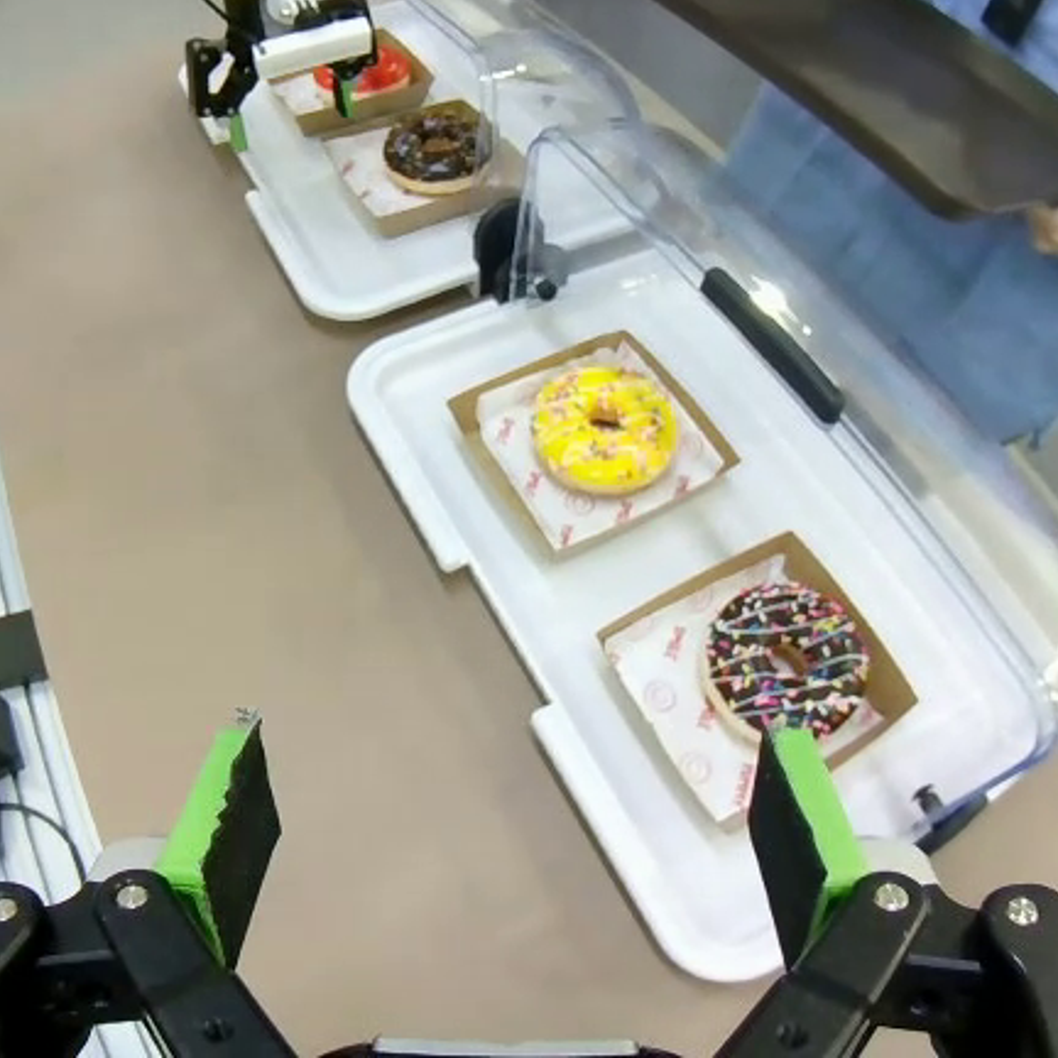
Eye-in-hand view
1. If the arm adds an item to the right end of the row formed by the yellow donut at (603, 427) and the sprinkled donut at (784, 647), which one does it go next to, the sprinkled donut at (784, 647) or the yellow donut at (603, 427)?
A) the sprinkled donut B) the yellow donut
A)
2. Looking from the camera, should the label 'the yellow donut at (603, 427) is on the left of the sprinkled donut at (784, 647)' be rejected?
A) no B) yes
A)
3. With y measured upward from the image's bottom edge, is the y of the yellow donut at (603, 427) less than the y of the sprinkled donut at (784, 647)?
A) yes B) no
B)
